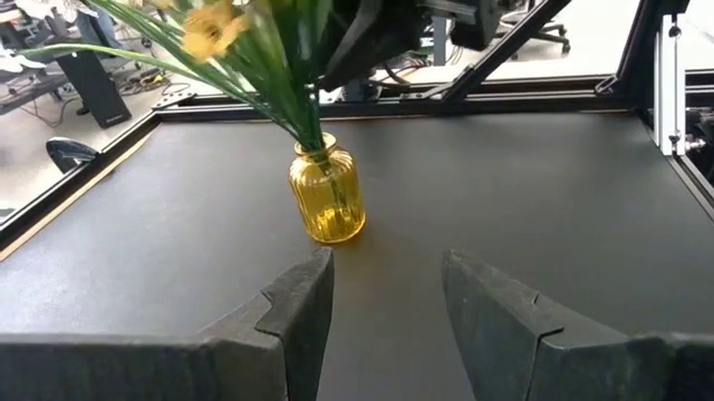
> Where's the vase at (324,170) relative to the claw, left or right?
Left
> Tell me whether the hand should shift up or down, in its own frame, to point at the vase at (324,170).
Down
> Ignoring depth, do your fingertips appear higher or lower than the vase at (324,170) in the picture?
Lower
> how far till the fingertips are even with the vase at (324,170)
About 19.8 centimetres
